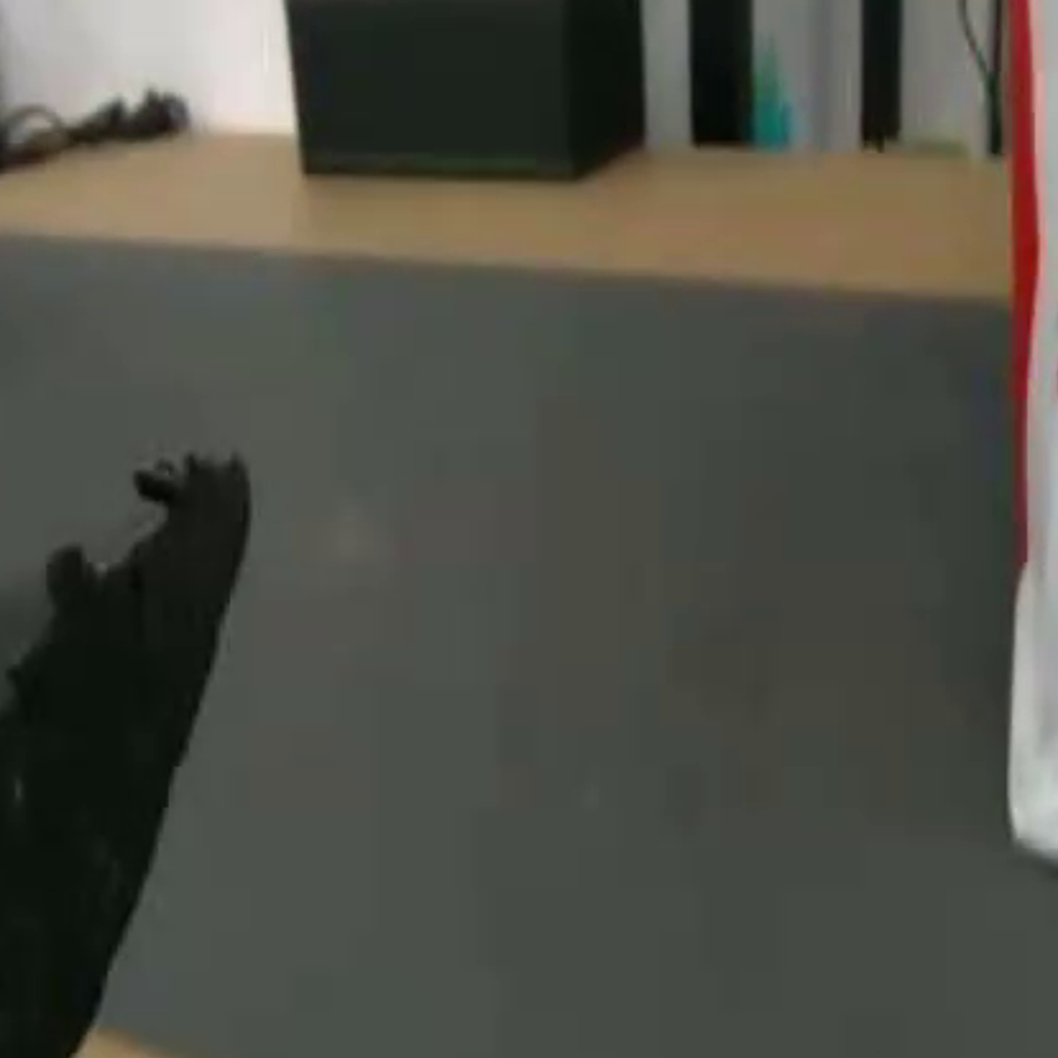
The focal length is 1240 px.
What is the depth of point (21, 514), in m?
0.43
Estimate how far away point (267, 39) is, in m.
0.97
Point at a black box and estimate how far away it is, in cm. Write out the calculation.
Pixel: (433, 62)
Edges: (295, 75), (642, 64)
Span in pixels = √((642 - 295)² + (75 - 64)²) = 347 px
Actual span ≈ 23.0 cm
Depth = focal length × actual span / span in pixels = 1240 × 23.0 / 347 = 82.2 cm
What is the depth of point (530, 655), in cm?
34.0
